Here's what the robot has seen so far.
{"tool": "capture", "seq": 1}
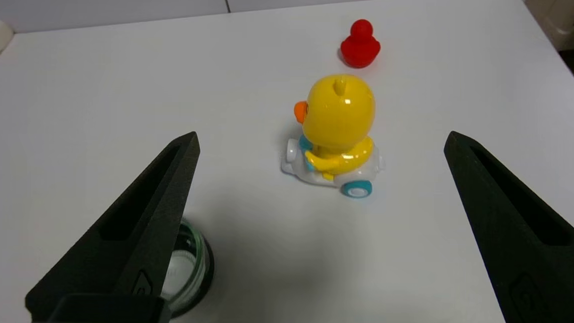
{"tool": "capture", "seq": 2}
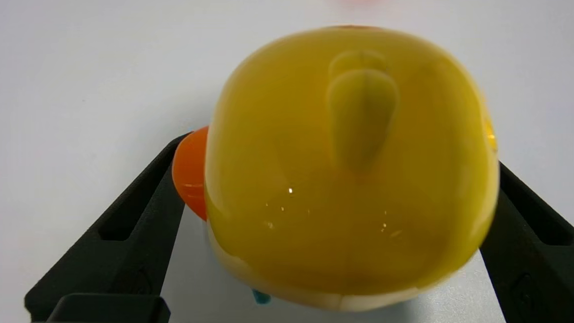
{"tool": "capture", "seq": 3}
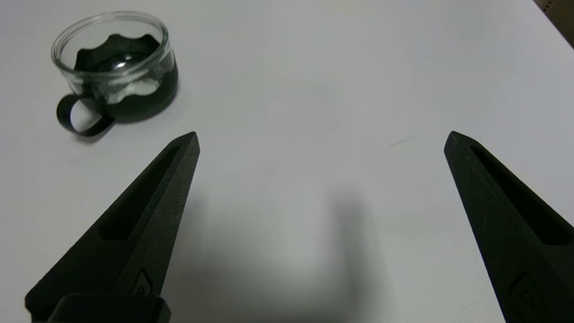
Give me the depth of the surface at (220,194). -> 8.5 inches
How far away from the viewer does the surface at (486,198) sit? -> 3.5 inches
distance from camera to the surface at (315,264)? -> 7.6 inches
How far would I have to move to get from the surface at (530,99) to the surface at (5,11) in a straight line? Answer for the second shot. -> 13.1 inches
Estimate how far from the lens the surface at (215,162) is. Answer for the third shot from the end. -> 13.3 inches
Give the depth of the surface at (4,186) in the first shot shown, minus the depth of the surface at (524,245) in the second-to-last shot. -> 10.8 inches
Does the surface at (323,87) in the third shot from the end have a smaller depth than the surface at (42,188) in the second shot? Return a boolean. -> false
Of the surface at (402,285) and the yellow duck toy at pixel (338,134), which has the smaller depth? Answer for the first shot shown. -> the yellow duck toy at pixel (338,134)
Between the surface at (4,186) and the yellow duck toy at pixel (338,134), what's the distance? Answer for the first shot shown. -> 14.2 inches
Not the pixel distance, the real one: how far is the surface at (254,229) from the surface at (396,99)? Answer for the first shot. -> 8.3 inches
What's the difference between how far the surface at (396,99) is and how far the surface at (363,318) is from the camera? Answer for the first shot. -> 4.3 inches
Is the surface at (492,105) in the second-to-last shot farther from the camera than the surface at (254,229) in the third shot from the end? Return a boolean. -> false
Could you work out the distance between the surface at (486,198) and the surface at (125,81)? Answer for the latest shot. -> 8.3 inches
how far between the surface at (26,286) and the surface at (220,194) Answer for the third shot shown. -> 4.6 inches
